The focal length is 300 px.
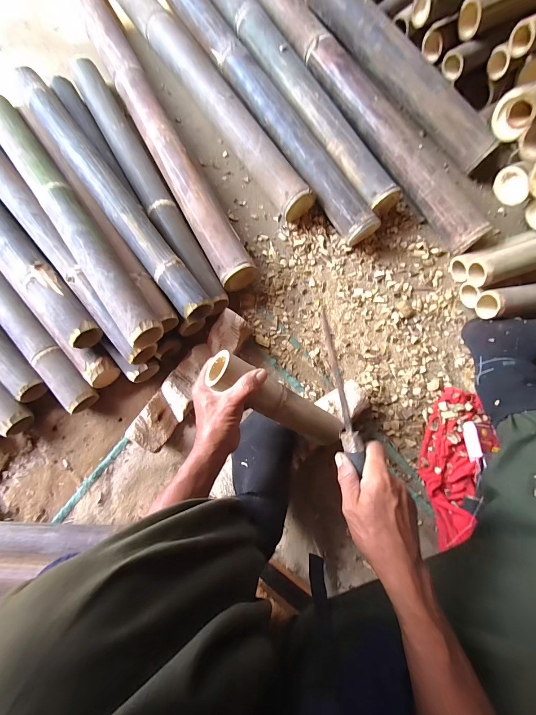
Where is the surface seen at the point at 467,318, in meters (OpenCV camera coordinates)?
(0.417, -0.081, 0.619)

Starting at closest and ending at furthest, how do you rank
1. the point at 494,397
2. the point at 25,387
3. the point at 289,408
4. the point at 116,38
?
the point at 289,408, the point at 494,397, the point at 25,387, the point at 116,38

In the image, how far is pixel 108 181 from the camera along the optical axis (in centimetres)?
55.6

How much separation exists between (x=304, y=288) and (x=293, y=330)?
0.096 metres

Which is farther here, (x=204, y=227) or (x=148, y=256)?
(x=204, y=227)

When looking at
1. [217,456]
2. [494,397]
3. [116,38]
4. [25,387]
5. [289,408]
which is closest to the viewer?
[217,456]

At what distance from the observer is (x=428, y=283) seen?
63.8 cm

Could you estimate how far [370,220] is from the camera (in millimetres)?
584

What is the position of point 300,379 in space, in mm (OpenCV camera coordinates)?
(65, 44, 600)

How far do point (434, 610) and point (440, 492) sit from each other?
0.295 m

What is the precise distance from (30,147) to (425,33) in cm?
84.9

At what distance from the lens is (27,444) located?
59.1cm

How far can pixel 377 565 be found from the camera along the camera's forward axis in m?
0.316

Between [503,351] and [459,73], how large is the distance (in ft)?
1.876

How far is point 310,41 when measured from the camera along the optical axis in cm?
66.4

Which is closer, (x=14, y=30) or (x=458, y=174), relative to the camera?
(x=458, y=174)

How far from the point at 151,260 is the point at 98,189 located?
18.1 centimetres

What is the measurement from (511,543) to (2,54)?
4.794 feet

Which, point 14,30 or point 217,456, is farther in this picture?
point 14,30

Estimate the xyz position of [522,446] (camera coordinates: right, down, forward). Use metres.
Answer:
(0.375, 0.131, 0.437)

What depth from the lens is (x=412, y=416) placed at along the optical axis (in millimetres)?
591

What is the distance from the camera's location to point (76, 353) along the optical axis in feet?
1.840

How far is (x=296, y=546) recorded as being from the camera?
0.546 m
